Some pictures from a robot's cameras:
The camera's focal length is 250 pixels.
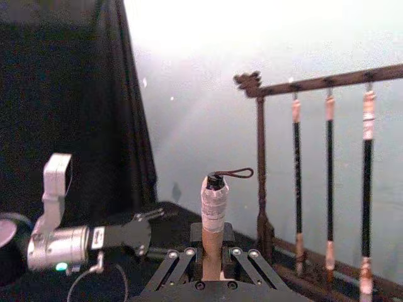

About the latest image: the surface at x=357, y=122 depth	382 mm
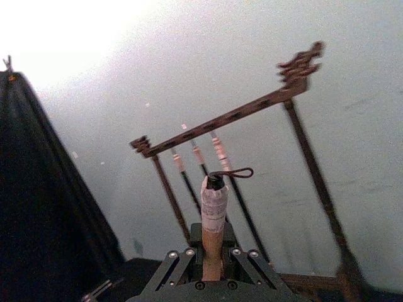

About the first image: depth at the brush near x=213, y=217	125 mm
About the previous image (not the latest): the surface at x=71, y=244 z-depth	364 mm
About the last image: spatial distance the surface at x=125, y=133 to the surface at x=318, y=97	499 mm
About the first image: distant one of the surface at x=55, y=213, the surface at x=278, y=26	The surface at x=278, y=26
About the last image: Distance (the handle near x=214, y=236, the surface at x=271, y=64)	312 mm
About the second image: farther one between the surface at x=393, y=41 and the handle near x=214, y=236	The surface at x=393, y=41
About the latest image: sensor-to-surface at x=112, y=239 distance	978 mm
